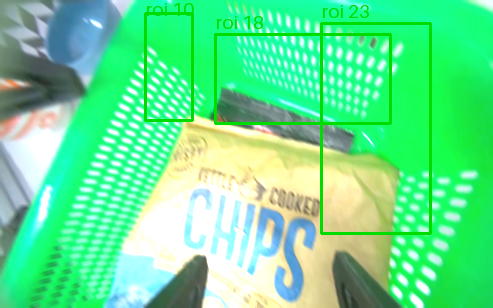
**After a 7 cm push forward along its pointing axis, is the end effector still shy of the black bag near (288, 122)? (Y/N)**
Y

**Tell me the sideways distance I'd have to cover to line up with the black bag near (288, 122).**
About 2.8 cm to the right.

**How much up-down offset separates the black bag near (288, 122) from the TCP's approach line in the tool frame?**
3.7 cm up relative to the gripper axis.

